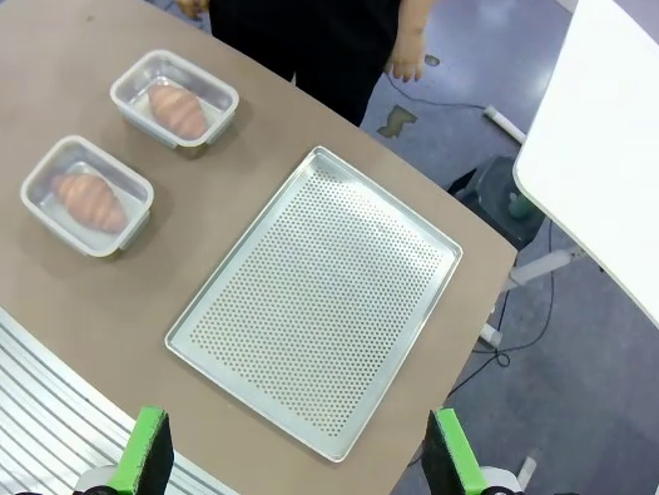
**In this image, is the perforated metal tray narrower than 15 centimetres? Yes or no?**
no

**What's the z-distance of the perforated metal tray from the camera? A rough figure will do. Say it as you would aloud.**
sixty-eight centimetres

